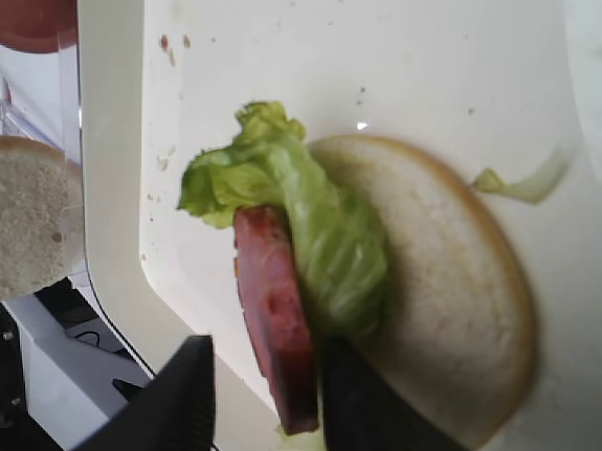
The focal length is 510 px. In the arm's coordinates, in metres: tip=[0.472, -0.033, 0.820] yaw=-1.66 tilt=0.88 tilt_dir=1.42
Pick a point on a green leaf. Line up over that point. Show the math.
Green leaf: pixel (298, 209)
Going straight down, the gripper lands at: (268, 376)
Error right in the image: about -0.003 m
Error up in the image: about 0.038 m
Image right, in the arm's axes = (cos(yaw), sin(yaw)) = (cos(-1.66), sin(-1.66)) = (-0.089, -0.996)
Image up, in the arm's axes = (-sin(yaw), cos(yaw)) = (0.996, -0.089)
Move = error right * image right + error up * image up = -0.003 * (-0.089, -0.996) + 0.038 * (0.996, -0.089) = (0.038, 0.000) m
New position = tip + move = (0.472, -0.033) + (0.038, 0.000) = (0.510, -0.033) m
Distance to move = sqrt(0.038^2 + 0.000^2) = 0.038 m
Lined up to begin with (within 0.02 m)? 0.038 >= 0.02, so no
